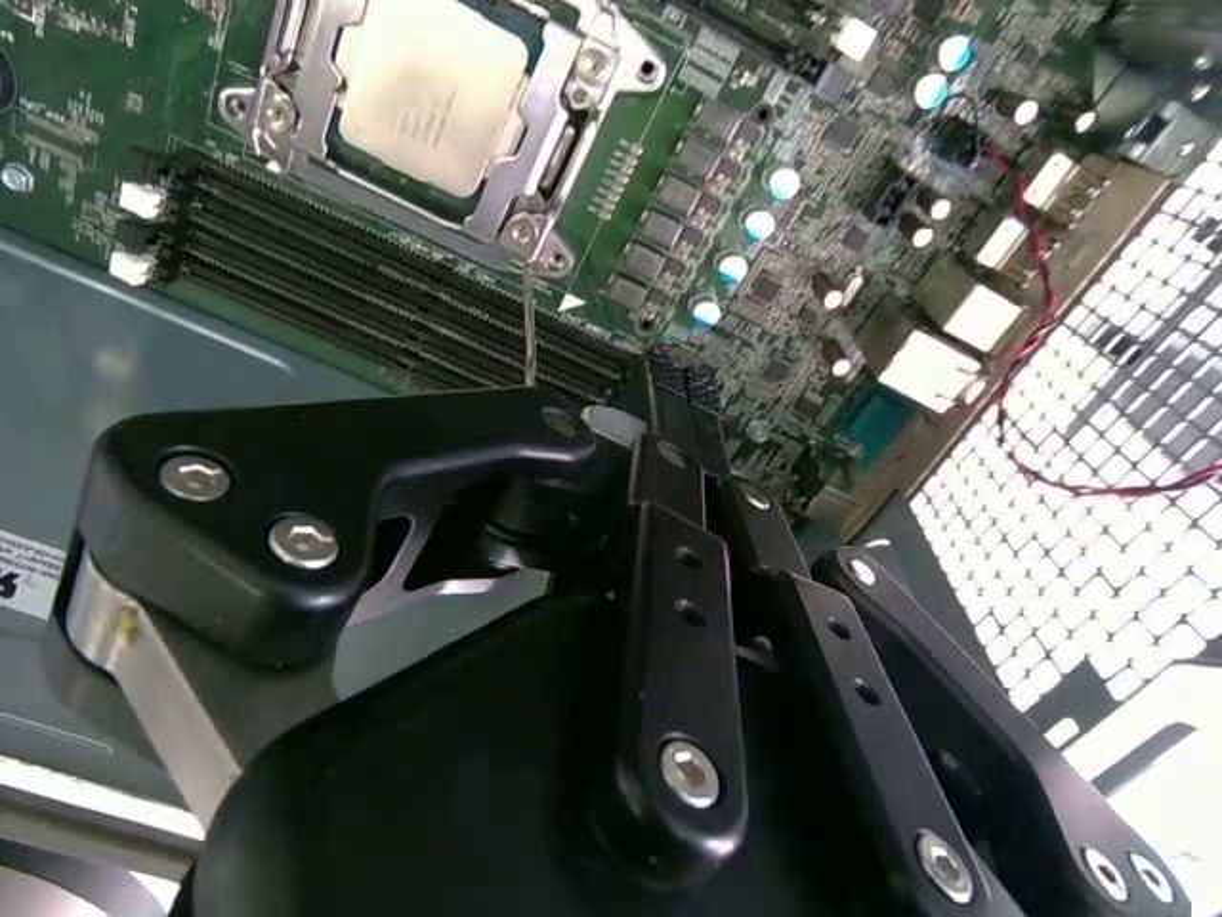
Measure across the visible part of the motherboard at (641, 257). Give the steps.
True span ≈ 28.1 cm
Edge pixels: (79, 257), (1104, 257)
Span in pixels = 1104 - 79 = 1025 px
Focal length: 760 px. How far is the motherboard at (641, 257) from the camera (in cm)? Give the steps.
Distance = focal length · true span / span in pixels = 760 · 28.1 / 1025 = 20.8 cm
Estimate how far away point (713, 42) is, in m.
0.189
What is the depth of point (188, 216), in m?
0.210
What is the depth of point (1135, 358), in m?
0.160
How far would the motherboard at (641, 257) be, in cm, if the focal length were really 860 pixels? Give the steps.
Distance = focal length · true span / span in pixels = 860 · 28.1 / 1025 = 23.6 cm
